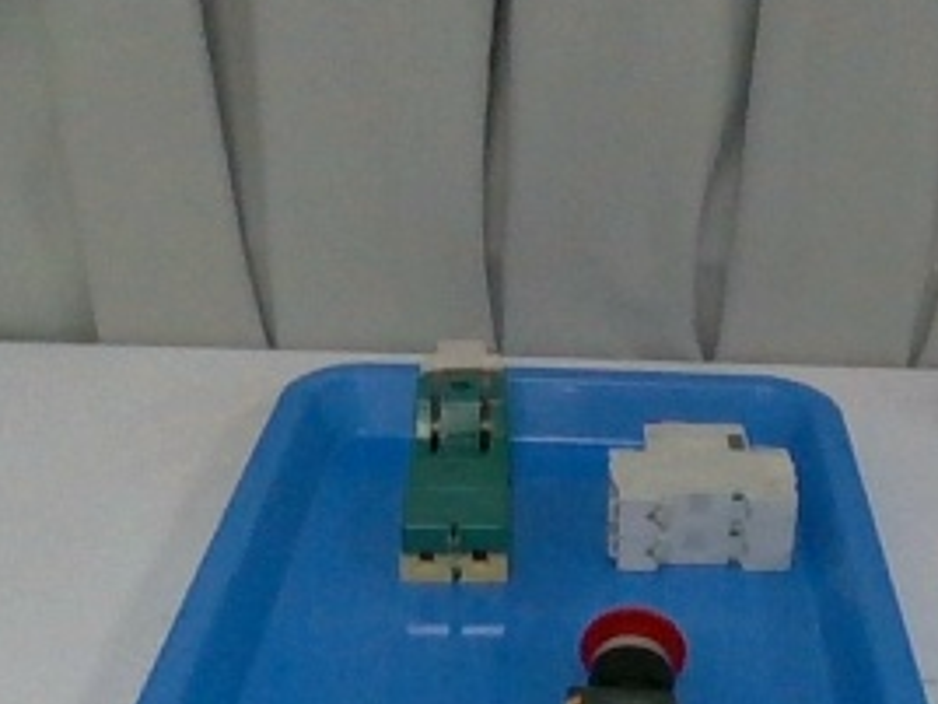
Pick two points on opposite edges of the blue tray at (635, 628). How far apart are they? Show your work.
Real span ≈ 25.8 cm
Edge pixels: (181, 612), (905, 638)
Apparent span = sqrt((905 - 181)^2 + (638 - 612)^2) = 724 px
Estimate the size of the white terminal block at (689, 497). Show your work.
Real span ≈ 7.6 cm
Edge pixels: (610, 497), (796, 497)
Apparent span = 796 - 610 = 186 px
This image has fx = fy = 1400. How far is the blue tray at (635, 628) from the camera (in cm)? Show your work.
Distance from the camera = focal length * real span / apparent span = 1400 * 25.8 / 724 = 49.9 cm
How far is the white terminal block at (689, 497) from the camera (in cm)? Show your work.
Distance from the camera = focal length * real span / apparent span = 1400 * 7.6 / 186 = 57.2 cm
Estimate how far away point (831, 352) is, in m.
0.72
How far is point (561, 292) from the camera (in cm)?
71.0
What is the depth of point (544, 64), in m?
0.64
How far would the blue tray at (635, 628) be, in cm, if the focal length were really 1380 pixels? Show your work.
Distance from the camera = focal length * real span / apparent span = 1380 * 25.8 / 724 = 49.2 cm
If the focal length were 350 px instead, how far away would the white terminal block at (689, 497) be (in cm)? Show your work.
Distance from the camera = focal length * real span / apparent span = 350 * 7.6 / 186 = 14.3 cm
